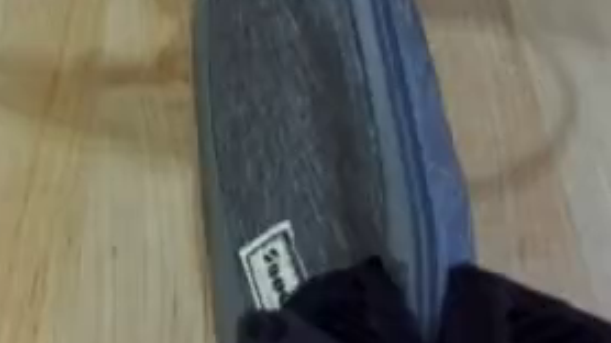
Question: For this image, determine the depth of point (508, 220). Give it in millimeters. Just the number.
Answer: 309

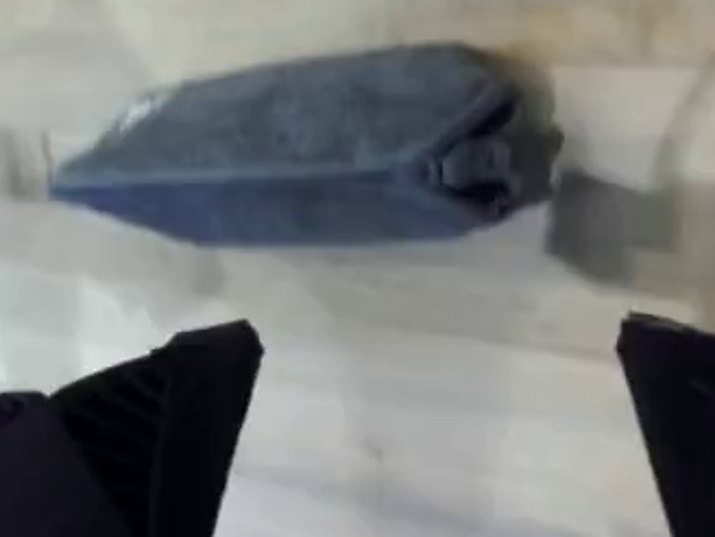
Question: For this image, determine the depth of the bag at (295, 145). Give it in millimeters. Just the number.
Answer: 332

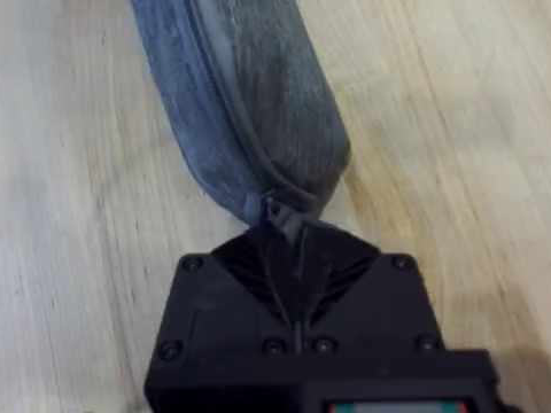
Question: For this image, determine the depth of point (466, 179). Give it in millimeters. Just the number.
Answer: 218

